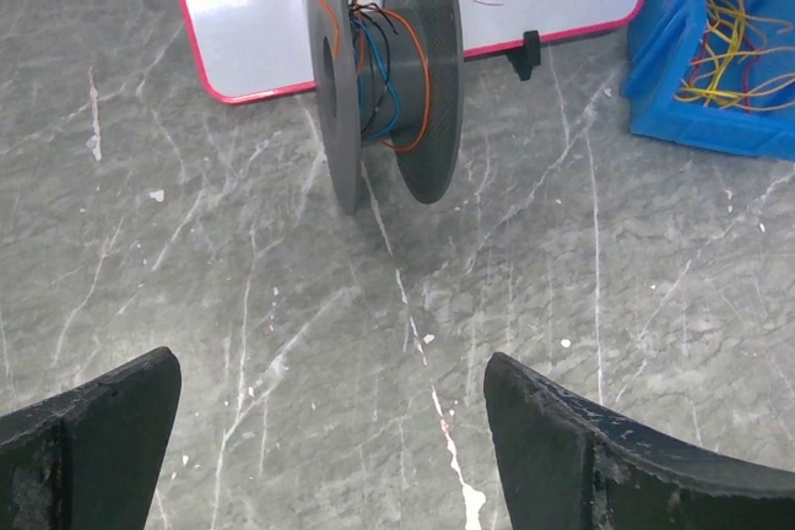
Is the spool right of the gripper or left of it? That's right.
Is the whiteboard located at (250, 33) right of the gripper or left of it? That's left.
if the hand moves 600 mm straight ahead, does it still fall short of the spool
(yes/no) no
